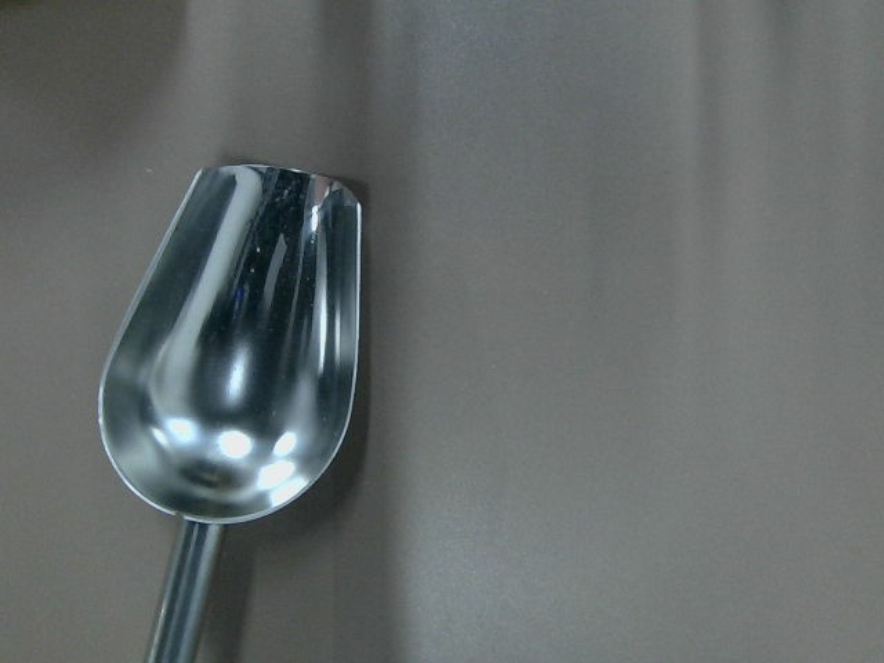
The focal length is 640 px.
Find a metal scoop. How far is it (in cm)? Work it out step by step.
Pixel: (227, 361)
Edge pixels: (98, 399), (346, 431)
Size in pixels = √((346 − 98)² + (431 − 399)²) = 250 px
True size ≈ 9.4 cm
Depth = focal length × true size ÷ size in pixels = 640 × 9.4 ÷ 250 = 24.1 cm
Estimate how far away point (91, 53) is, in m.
0.278
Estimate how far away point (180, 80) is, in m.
0.278
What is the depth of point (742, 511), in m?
0.279
